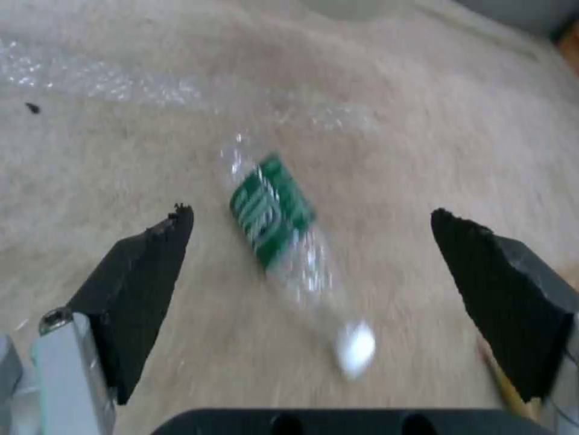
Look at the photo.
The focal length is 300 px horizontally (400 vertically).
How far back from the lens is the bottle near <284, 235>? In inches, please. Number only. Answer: 9.4
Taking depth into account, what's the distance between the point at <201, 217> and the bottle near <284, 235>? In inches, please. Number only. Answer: 3.5
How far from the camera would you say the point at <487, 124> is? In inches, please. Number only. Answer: 21.9
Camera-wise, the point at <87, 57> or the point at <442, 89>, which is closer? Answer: point at <87, 57>
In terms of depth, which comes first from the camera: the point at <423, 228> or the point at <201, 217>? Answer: point at <201, 217>
